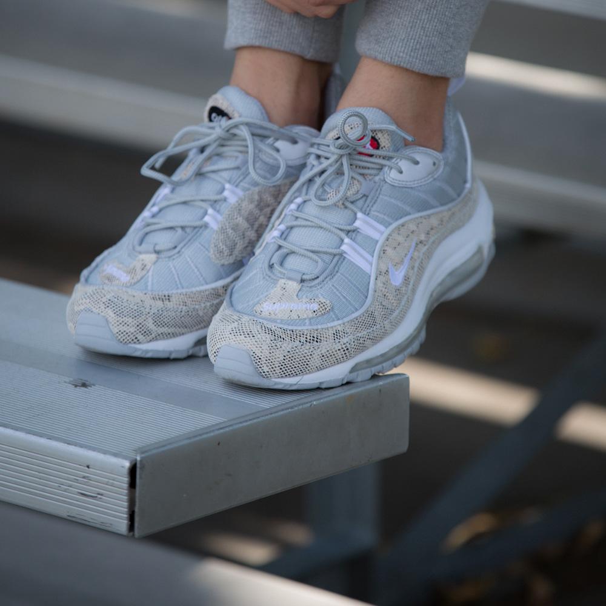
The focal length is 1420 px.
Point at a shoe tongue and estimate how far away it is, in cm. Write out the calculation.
Location: (337, 182)
Edge pixels: (297, 272), (377, 108)
Size in pixels = sqrt((377 - 297)^2 + (272 - 108)^2) = 182 px
Real size ≈ 12.7 cm
Distance from the camera = focal length * real size / size in pixels = 1420 * 12.7 / 182 = 99.1 cm
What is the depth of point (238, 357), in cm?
91.6
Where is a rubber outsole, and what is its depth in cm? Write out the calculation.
Location: (386, 362)
Edge pixels: (231, 381), (493, 255)
Size in pixels = sqrt((493 - 231)^2 + (381 - 255)^2) = 291 px
Real size ≈ 19.4 cm
Distance from the camera = focal length * real size / size in pixels = 1420 * 19.4 / 291 = 94.7 cm
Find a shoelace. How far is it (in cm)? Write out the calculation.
Location: (197, 166)
Edge pixels: (133, 243), (270, 123)
Size in pixels = sqrt((270 - 133)^2 + (243 - 123)^2) = 182 px
Real size ≈ 13.3 cm
Distance from the camera = focal length * real size / size in pixels = 1420 * 13.3 / 182 = 103.8 cm
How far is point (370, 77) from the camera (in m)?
1.018
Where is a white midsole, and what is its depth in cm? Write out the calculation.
Location: (426, 286)
Edge pixels: (305, 383), (492, 208)
Size in pixels = sqrt((492 - 305)^2 + (383 - 208)^2) = 256 px
Real size ≈ 18.9 cm
Distance from the camera = focal length * real size / size in pixels = 1420 * 18.9 / 256 = 104.8 cm
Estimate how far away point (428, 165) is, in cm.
102.8
